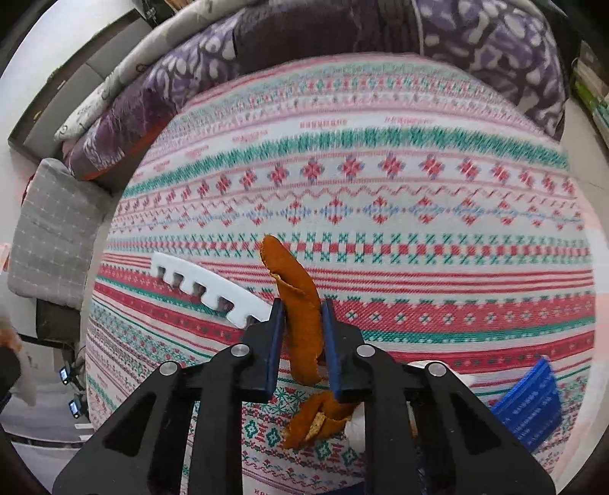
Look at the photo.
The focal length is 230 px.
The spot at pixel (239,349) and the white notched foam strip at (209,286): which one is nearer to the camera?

spot at pixel (239,349)

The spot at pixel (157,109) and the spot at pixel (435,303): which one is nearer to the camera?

spot at pixel (435,303)

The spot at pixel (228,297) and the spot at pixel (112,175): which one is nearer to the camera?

spot at pixel (228,297)

